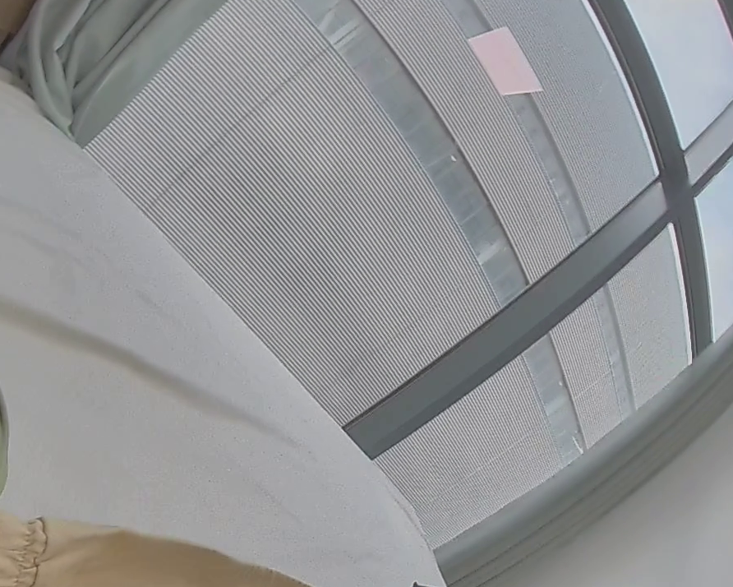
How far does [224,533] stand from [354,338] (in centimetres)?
109.1

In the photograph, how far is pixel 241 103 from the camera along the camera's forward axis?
3.615 ft

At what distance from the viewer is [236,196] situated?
1161 mm

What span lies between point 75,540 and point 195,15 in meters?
1.102

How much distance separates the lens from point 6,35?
0.677 m

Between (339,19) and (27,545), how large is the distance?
1343 millimetres

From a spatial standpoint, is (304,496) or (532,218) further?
(532,218)

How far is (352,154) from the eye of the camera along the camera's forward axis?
1.249 m

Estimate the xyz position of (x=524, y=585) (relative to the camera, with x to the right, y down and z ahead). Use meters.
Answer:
(0.819, 1.241, 1.712)

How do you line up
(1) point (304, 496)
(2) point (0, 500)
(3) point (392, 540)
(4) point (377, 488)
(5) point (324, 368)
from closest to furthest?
(2) point (0, 500) → (1) point (304, 496) → (3) point (392, 540) → (4) point (377, 488) → (5) point (324, 368)

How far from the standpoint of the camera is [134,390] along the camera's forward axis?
38.1 centimetres

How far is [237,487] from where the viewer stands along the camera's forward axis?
443 mm

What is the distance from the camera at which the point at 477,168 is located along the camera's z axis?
139.4 cm

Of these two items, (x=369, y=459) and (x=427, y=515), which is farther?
(x=427, y=515)

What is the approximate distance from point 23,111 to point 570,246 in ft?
5.651

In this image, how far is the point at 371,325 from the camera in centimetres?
144.5

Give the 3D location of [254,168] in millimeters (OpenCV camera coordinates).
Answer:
(-291, -352, 1162)

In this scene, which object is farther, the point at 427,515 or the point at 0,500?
the point at 427,515

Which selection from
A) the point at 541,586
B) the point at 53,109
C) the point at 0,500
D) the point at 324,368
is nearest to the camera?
the point at 0,500

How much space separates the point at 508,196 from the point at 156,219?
1097mm

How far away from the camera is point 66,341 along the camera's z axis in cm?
32.6

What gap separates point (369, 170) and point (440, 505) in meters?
1.323

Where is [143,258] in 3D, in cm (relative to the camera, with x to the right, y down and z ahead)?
(-38.3, -7.5, 68.8)
